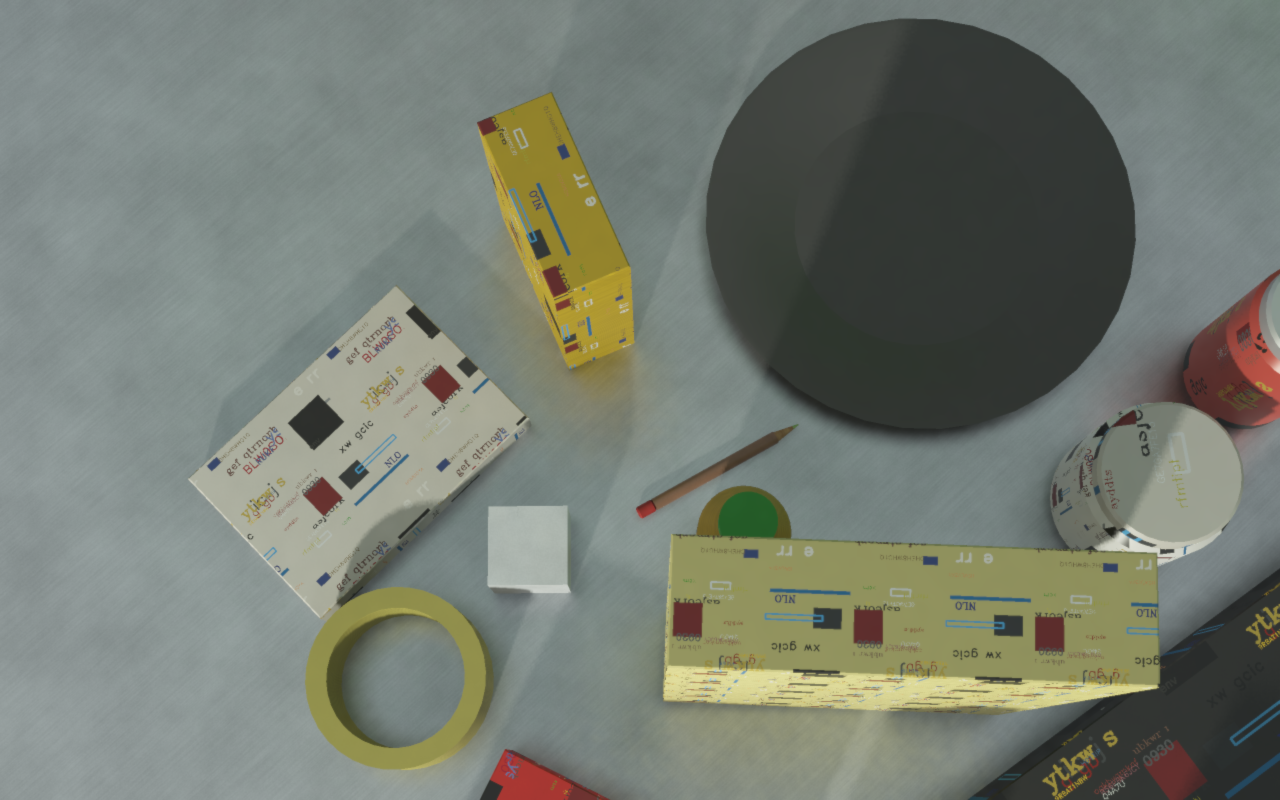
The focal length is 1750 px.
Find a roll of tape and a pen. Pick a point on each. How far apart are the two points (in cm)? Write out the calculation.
Roll of tape: at (336, 654), depth ≈ 97.6 cm
Pen: at (712, 472), depth ≈ 102.2 cm
Gap in the image plane ≈ 23.4 cm
Depth gap = 102.2 - 97.6 = 4.6 cm
Total distance = √(gap in the image plane² + depth gap²) = √(23.4² + 4.6²) = 23.8 cm
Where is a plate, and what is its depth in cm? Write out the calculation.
Position in the image: (920, 223)
Edges: (706, 223), (1134, 223)
Apparent span = 1134 - 706 = 428 px
Physical span ≈ 25.4 cm
Depth = focal length × physical span / apparent span = 1750 × 25.4 / 428 = 103.9 cm
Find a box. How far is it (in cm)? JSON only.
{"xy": [560, 229], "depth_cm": 89.2}
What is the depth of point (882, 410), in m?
1.018
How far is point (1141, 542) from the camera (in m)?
0.923
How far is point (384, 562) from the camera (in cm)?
101.0
